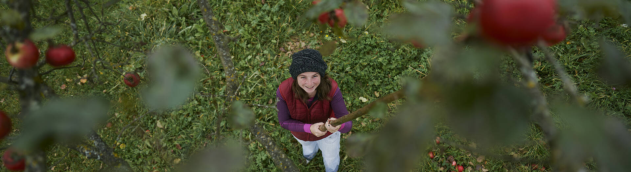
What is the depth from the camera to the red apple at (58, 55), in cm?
65.4
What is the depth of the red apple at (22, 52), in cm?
42.9
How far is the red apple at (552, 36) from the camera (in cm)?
26.9
